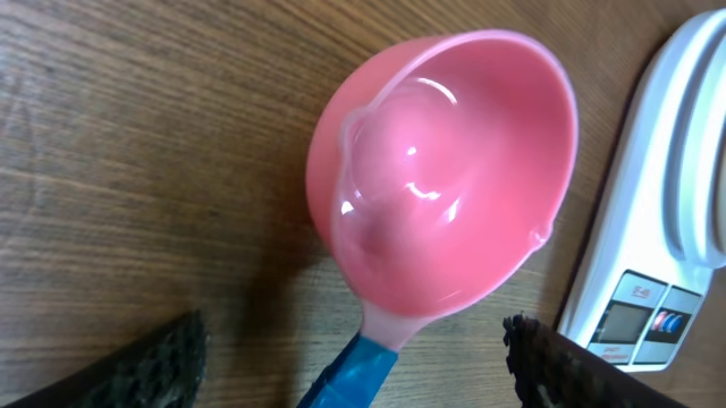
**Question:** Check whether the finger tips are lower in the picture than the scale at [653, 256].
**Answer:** yes

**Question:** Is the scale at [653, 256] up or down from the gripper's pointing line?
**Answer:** down

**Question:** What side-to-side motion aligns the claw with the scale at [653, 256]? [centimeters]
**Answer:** right: 15.7

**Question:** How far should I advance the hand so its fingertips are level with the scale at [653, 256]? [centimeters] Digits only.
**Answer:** 9.3

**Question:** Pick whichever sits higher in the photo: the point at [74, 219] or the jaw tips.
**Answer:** the point at [74, 219]

